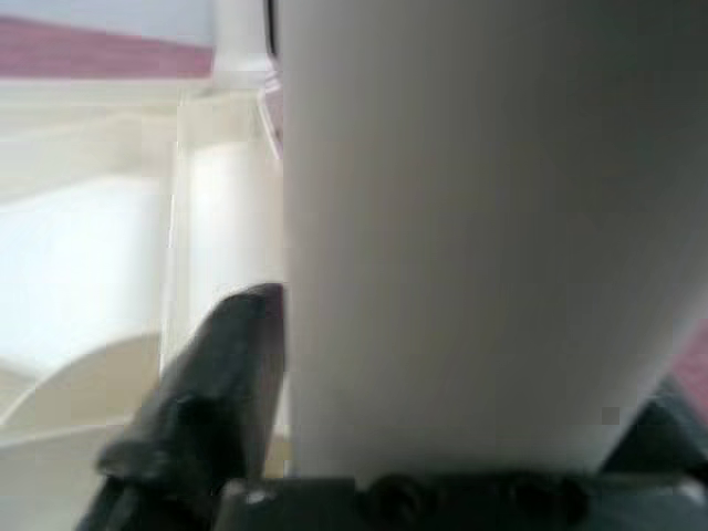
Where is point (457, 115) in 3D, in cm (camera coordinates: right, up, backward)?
(1.1, 1.6, -4.8)

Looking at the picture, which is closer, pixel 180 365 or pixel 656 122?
pixel 656 122

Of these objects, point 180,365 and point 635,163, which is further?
point 180,365

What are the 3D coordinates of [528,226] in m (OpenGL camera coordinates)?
(0.020, 0.004, -0.052)

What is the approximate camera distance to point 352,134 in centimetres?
5.4

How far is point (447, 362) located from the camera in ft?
0.21

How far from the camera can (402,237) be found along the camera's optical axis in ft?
0.18

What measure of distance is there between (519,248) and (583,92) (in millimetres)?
18

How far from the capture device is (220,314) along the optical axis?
7.8 centimetres

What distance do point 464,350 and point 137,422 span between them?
0.05m

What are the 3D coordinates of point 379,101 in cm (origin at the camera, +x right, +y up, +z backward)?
(0.3, 1.8, -5.0)

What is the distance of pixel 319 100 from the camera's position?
0.06m

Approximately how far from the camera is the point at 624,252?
2.09 inches

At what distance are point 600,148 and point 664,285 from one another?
0.02 metres

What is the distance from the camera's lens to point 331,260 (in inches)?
2.41

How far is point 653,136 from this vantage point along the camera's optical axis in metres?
0.05

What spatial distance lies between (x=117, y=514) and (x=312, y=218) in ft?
0.15

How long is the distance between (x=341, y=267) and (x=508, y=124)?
0.03m

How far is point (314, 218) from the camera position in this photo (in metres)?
0.06

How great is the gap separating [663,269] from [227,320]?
0.06 m
